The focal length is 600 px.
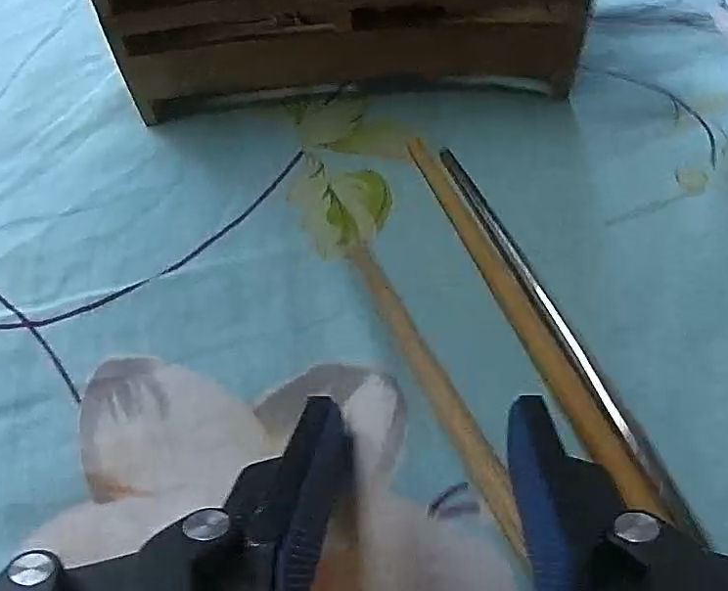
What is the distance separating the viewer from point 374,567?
11.3 cm

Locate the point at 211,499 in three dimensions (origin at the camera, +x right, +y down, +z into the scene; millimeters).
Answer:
(-33, 43, 121)

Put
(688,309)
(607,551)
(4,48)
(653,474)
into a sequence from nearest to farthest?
(607,551)
(653,474)
(688,309)
(4,48)

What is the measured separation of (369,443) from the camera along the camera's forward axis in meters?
0.126

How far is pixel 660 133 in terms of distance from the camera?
167mm

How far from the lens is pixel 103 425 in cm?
13.0

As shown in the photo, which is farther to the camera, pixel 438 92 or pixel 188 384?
pixel 438 92

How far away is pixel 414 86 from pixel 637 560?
149 millimetres

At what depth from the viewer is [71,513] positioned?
0.392ft

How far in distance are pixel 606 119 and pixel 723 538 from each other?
0.126 m

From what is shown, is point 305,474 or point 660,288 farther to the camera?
point 660,288

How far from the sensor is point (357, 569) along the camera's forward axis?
0.113 metres

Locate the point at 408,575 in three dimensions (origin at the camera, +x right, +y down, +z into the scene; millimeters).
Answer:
(8, 56, 111)

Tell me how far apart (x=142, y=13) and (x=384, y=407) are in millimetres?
122

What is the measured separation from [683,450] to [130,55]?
0.180 metres

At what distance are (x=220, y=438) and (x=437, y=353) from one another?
0.052 m

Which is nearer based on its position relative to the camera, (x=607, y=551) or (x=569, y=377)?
(x=607, y=551)

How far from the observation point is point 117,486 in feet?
0.403

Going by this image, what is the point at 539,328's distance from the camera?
13.6 cm

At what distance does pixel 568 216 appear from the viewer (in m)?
0.153

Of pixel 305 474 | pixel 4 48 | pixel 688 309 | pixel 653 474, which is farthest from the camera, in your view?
pixel 4 48

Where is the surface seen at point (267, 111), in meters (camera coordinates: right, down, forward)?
(-0.030, -0.056, 0.179)
